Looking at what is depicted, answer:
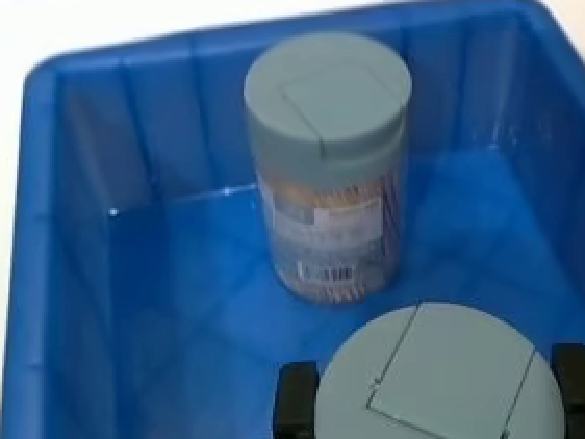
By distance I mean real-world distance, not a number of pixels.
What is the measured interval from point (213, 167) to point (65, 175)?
6.2cm

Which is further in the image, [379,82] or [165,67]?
[165,67]

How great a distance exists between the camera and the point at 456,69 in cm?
29.1

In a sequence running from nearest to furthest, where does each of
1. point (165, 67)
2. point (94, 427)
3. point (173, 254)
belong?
point (94, 427) → point (165, 67) → point (173, 254)

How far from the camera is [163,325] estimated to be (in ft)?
0.918

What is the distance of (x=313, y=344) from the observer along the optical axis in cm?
27.1

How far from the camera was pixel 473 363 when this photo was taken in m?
0.172

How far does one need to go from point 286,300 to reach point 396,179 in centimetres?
6.3

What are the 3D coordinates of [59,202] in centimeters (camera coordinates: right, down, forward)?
(-6.4, -0.5, 23.9)

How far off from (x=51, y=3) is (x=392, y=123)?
254mm

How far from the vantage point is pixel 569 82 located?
254 mm

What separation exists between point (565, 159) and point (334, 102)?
89 millimetres

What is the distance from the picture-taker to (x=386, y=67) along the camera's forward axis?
0.235 m

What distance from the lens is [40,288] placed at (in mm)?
209

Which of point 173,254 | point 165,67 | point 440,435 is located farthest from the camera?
point 173,254

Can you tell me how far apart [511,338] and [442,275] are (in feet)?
0.365

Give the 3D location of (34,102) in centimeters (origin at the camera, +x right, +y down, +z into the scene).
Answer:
(-7.6, -3.5, 25.3)

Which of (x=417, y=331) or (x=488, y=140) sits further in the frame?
(x=488, y=140)

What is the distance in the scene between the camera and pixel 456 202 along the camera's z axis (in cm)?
30.5

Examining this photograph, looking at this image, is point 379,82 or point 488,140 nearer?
point 379,82

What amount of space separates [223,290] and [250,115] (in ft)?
0.261

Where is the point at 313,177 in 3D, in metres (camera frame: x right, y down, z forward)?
(0.006, -0.012, 0.228)

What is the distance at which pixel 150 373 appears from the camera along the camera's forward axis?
26.8cm
